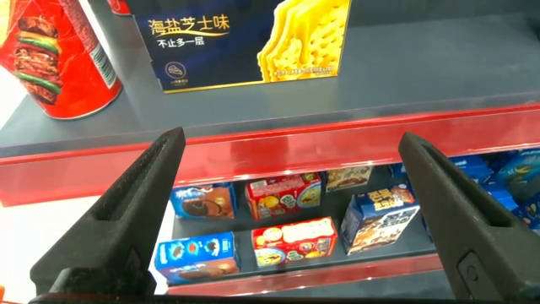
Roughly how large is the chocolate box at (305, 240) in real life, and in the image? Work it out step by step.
Real span ≈ 13.9 cm
Edge pixels: (254, 249), (335, 235)
Span in the image = √((335 - 254)² + (249 - 235)²) = 82 px
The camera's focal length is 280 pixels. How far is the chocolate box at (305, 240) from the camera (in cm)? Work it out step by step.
Distance = focal length · real span / span in the image = 280 · 13.9 / 82 = 47.5 cm
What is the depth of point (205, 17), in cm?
19.1
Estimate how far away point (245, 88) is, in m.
0.237
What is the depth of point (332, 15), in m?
0.205
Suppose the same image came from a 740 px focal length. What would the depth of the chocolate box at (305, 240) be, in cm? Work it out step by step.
Distance = focal length · real span / span in the image = 740 · 13.9 / 82 = 125.4 cm
